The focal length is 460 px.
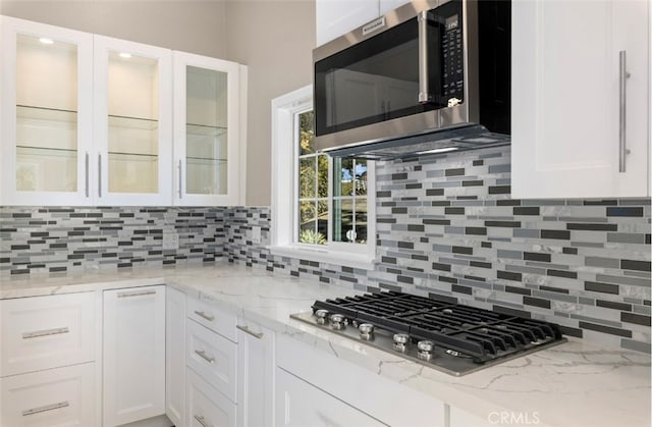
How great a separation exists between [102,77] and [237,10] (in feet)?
3.67

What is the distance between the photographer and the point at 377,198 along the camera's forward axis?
6.70ft

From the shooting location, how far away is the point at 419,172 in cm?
184

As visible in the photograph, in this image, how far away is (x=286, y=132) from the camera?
281cm

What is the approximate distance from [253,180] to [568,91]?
2243 millimetres

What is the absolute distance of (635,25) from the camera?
3.03 feet

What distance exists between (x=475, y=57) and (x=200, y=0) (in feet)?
8.94

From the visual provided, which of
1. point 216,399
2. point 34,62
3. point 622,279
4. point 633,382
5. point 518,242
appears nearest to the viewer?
point 633,382

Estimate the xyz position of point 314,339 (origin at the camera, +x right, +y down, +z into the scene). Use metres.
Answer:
(-0.04, 0.38, 1.36)

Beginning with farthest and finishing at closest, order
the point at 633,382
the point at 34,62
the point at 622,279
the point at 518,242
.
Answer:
1. the point at 34,62
2. the point at 518,242
3. the point at 622,279
4. the point at 633,382

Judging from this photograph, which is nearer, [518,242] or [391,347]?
[391,347]

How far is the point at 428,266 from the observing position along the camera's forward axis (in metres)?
1.80

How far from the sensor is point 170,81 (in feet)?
9.35

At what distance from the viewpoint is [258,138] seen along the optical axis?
298 cm

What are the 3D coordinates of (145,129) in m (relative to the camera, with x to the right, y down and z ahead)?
(-1.13, -0.52, 2.84)

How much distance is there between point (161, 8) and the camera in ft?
10.3

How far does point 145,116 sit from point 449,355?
7.95 feet

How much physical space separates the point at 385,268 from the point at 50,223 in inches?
82.3

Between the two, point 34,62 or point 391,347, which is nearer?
point 391,347

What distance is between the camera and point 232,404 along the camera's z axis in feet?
6.21

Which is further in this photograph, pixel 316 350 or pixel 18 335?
pixel 18 335

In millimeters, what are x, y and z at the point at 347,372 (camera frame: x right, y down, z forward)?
(61, 441, 1264)

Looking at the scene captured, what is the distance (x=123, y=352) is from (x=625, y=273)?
233cm
